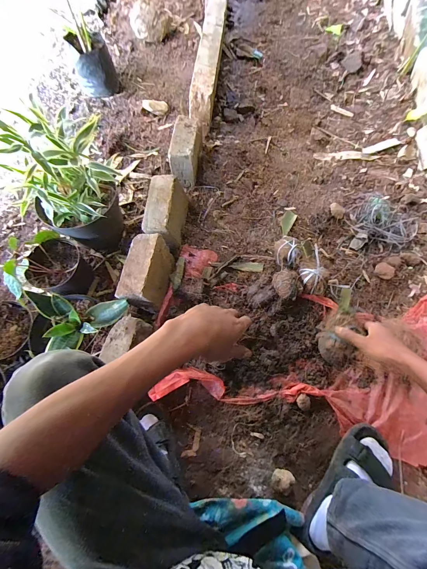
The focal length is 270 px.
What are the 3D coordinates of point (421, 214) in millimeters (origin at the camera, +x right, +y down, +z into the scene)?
(658, -223, 851)

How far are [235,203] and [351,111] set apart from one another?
656 millimetres

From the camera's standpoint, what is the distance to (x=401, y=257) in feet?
2.652

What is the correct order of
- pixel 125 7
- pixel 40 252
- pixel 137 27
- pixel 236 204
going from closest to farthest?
pixel 40 252 < pixel 236 204 < pixel 137 27 < pixel 125 7

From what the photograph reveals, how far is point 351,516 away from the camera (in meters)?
0.460

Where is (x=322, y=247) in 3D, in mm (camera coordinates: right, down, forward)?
(347, -118, 853)

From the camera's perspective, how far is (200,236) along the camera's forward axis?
851 millimetres

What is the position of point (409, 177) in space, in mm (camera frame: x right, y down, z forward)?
(651, -355, 891)

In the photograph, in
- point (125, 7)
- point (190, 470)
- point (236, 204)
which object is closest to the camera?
point (190, 470)

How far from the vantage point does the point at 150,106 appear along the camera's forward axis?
1.060m

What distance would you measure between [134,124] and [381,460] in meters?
1.323

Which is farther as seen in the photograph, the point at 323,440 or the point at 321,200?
the point at 321,200

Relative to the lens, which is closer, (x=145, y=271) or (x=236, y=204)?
(x=145, y=271)

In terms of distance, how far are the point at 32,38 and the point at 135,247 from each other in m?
1.288

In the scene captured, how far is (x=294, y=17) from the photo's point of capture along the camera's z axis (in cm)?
125.3

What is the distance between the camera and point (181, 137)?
32.62 inches

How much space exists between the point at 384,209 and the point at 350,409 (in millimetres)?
601

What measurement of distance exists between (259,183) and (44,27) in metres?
1.294

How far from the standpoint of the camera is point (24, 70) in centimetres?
116.1

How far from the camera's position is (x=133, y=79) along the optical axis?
115.4 cm

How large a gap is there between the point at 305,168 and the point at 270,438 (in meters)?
0.881

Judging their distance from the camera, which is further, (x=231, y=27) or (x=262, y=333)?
(x=231, y=27)

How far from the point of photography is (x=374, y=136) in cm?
100.4
